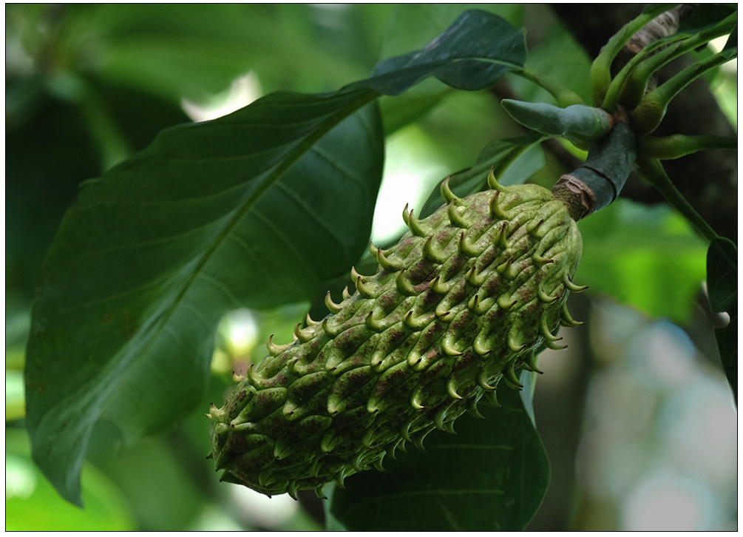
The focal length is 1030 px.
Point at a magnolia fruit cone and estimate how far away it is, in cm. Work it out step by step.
Position in the image: (406, 344)
Edges: (225, 481), (570, 219)
Apparent size = √((570 - 225)² + (481 - 219)²) = 433 px
Real size ≈ 10.5 cm
Distance = focal length · real size / apparent size = 1030 · 10.5 / 433 = 25.0 cm
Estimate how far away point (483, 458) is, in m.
0.295
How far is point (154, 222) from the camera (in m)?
0.331
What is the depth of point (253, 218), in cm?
35.0
